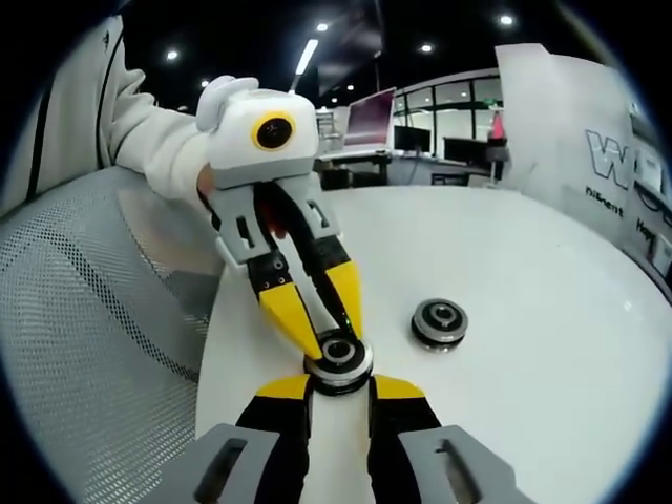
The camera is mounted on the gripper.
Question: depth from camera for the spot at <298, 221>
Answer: approximately 5.7 in

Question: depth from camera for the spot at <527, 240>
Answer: approximately 11.9 in

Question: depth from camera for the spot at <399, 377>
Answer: approximately 5.0 in

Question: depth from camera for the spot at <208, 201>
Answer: approximately 5.3 in

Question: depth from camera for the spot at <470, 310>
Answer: approximately 6.8 in

